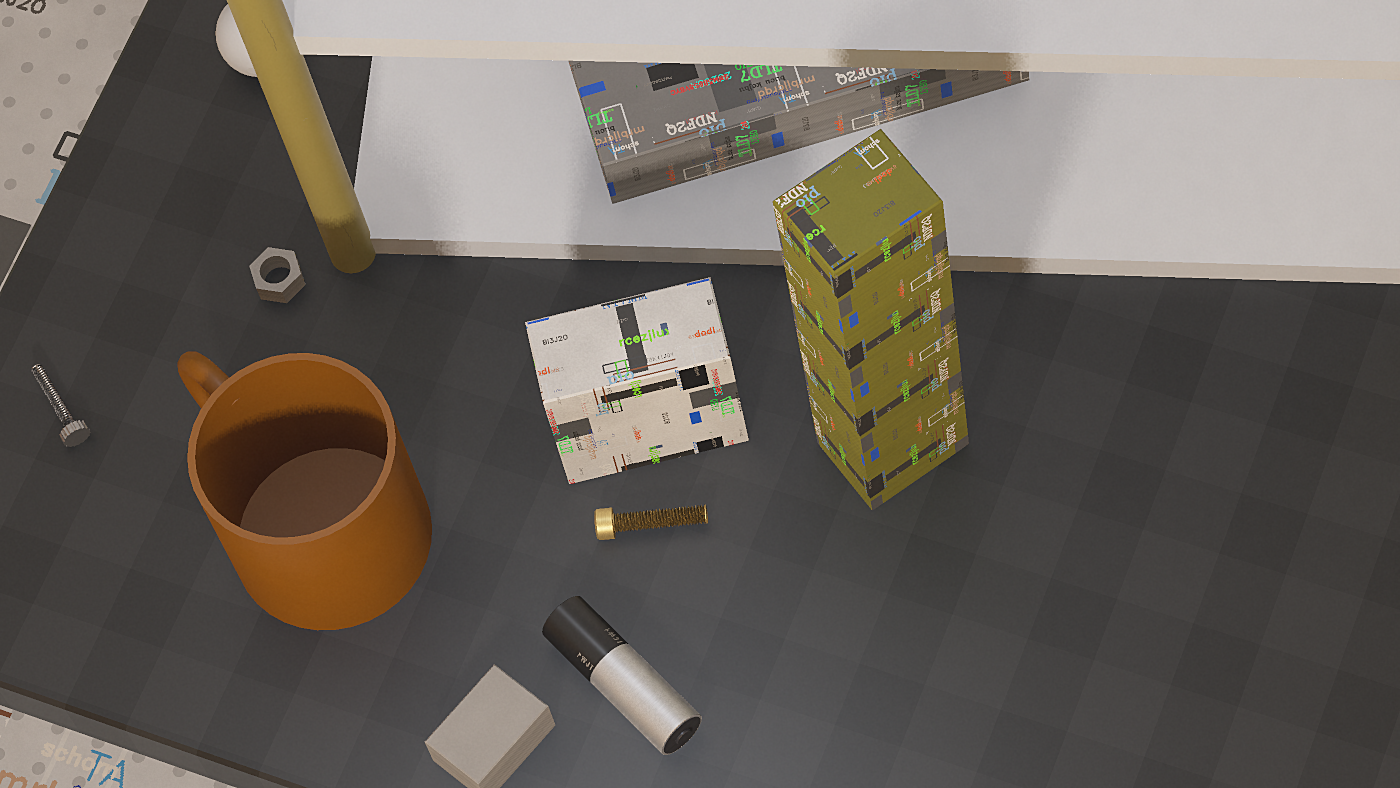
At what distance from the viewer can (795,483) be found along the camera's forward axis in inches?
63.85

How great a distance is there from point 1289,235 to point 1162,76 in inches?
3.50

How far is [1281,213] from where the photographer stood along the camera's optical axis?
163.6cm

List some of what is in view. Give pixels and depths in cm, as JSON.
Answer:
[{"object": "bolt", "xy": [645, 519], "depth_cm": 161.3}, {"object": "box", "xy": [875, 317], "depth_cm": 147.7}]

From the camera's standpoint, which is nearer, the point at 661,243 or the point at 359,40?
the point at 359,40

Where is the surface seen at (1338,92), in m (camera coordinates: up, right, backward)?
(0.122, 0.258, -1.657)

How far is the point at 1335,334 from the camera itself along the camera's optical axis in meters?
1.625

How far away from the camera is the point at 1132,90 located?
166.7 centimetres

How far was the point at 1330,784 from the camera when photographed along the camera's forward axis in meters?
1.545

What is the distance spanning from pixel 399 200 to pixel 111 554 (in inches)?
7.36

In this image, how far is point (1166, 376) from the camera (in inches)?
63.98

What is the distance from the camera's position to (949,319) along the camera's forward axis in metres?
1.518

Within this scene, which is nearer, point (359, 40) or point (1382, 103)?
point (359, 40)

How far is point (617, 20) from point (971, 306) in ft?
0.713

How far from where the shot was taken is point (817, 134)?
166.5 centimetres

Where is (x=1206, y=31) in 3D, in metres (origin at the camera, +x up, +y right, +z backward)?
(0.132, 0.184, -1.489)

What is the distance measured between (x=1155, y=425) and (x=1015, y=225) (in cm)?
10.1

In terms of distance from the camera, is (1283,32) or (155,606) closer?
(1283,32)
